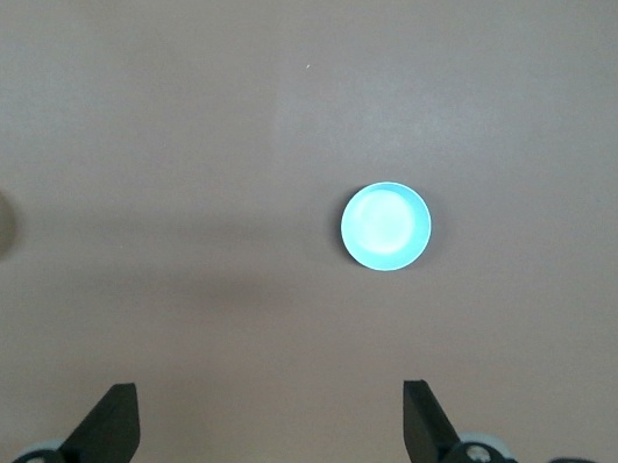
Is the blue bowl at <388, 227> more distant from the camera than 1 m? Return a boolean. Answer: False
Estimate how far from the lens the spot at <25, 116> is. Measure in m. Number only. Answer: 0.627
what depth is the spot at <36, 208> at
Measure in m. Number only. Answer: 0.646
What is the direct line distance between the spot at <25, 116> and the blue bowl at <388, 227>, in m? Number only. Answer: 0.539
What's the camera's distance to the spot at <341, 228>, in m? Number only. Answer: 0.643
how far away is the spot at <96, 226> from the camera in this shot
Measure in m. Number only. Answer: 0.647
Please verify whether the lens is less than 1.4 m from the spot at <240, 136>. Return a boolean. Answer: True
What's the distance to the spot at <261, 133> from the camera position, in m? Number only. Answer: 0.625
